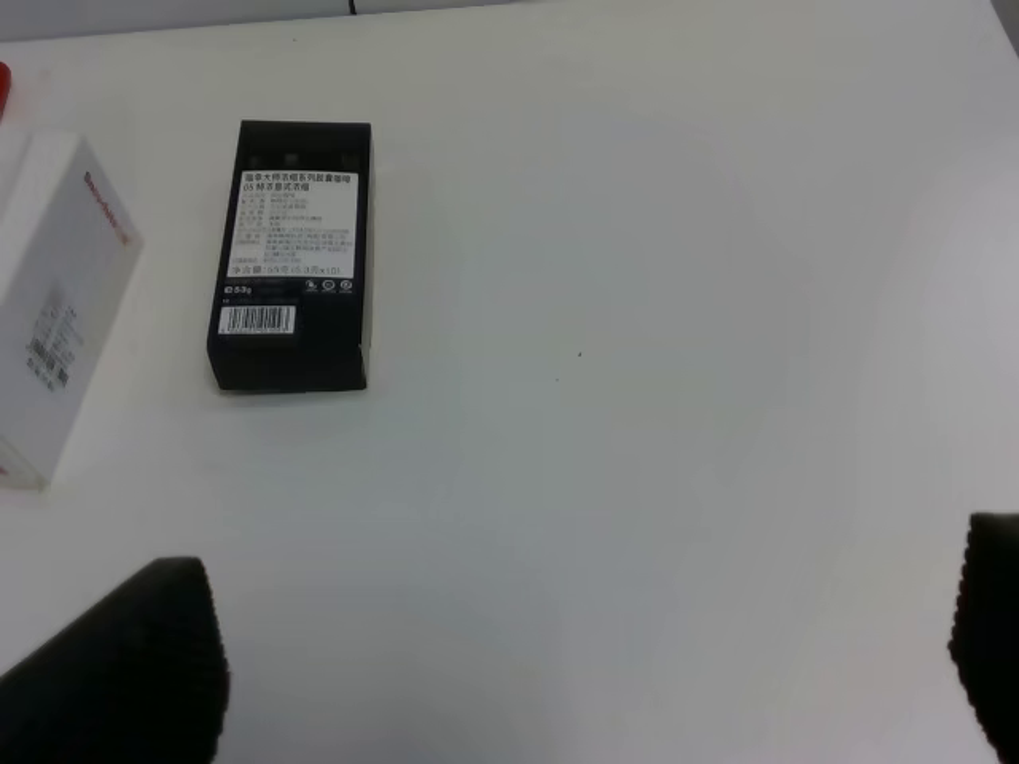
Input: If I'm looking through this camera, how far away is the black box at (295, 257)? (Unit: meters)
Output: Maybe 0.454 meters.
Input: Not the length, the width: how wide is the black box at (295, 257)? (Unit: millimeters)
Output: 68 millimeters
